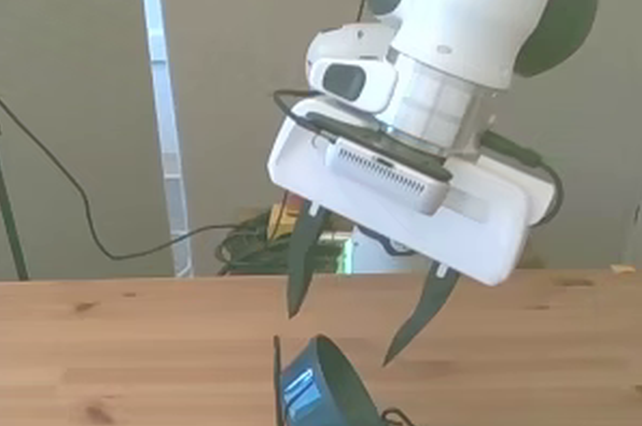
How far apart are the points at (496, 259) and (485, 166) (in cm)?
6.5
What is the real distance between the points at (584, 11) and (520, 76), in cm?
6.7
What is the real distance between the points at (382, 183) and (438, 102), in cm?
7.8
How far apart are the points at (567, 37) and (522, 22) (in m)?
0.111
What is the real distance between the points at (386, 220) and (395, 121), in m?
0.077
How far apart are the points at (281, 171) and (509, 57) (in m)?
0.182
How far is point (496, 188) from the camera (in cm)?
57.8
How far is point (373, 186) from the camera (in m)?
0.614
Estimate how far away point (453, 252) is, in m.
0.604
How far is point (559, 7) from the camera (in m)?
0.616
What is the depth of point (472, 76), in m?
0.546
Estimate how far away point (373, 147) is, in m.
0.606
